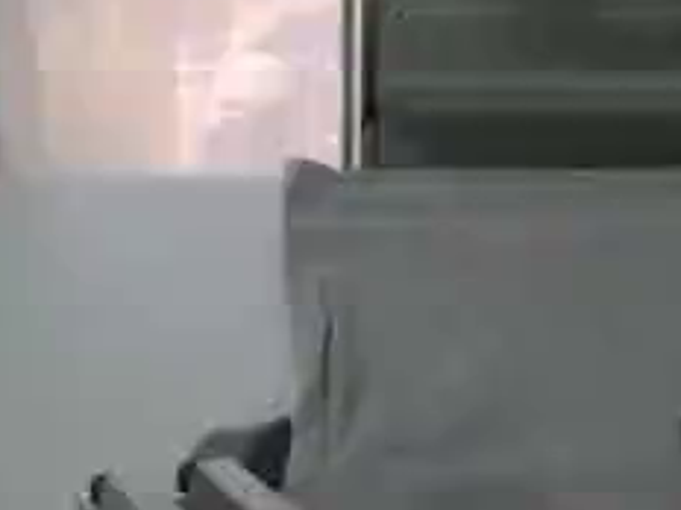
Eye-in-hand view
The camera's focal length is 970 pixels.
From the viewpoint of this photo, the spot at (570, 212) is 48.9 centimetres away.
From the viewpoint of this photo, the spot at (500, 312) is 39.9 centimetres away.
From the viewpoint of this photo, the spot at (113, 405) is 35.7 centimetres away.
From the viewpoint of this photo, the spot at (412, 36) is 115.7 centimetres away.
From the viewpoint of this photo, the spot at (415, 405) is 34.4 centimetres away.
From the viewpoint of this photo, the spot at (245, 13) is 171.7 centimetres away.
